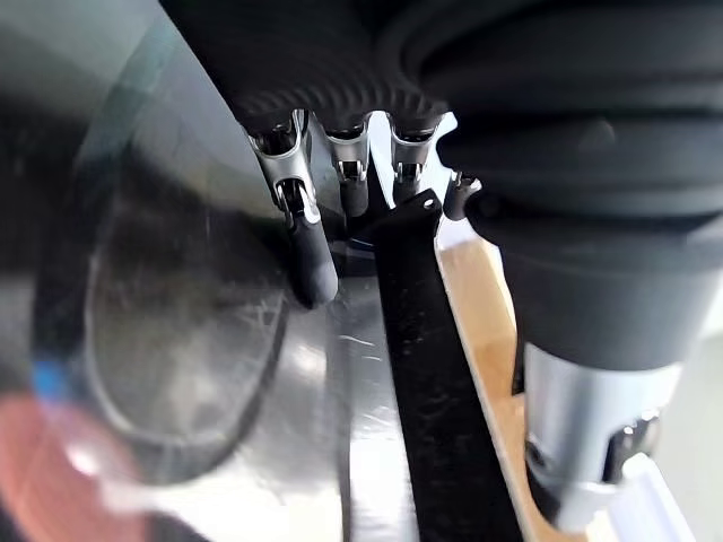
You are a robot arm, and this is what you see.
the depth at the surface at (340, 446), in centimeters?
13.4

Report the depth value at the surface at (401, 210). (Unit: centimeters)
15.3

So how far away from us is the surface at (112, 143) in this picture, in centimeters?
8.7

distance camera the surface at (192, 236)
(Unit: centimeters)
10.3

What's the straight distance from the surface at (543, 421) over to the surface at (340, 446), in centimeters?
8.1

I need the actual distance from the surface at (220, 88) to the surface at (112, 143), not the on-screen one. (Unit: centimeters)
3.3

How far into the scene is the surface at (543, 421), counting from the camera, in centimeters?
7.6

